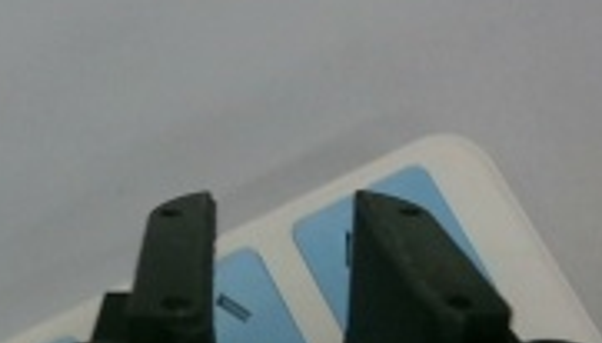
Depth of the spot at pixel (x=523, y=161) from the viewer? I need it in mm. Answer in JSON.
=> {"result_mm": 204}
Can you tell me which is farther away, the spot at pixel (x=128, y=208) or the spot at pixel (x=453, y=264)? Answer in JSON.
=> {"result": "spot at pixel (x=128, y=208)"}
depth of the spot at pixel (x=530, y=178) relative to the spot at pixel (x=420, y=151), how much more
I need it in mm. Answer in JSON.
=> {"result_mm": 33}
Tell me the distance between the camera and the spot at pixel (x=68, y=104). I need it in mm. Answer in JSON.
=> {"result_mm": 195}
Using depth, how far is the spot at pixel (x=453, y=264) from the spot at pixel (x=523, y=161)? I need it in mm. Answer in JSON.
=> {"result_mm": 128}
